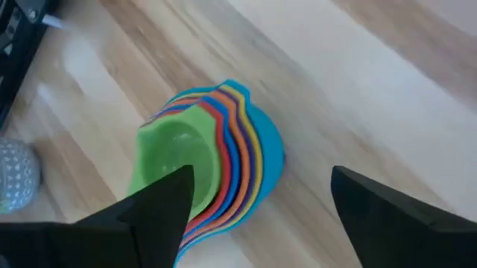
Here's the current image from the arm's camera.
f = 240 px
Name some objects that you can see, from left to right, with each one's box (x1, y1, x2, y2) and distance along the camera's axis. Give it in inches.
patterned gray cup: [0, 138, 40, 214]; 11.0 in
black electronic device: [0, 0, 57, 127]; 11.4 in
colorful nested measuring cup: [129, 106, 221, 219]; 5.5 in

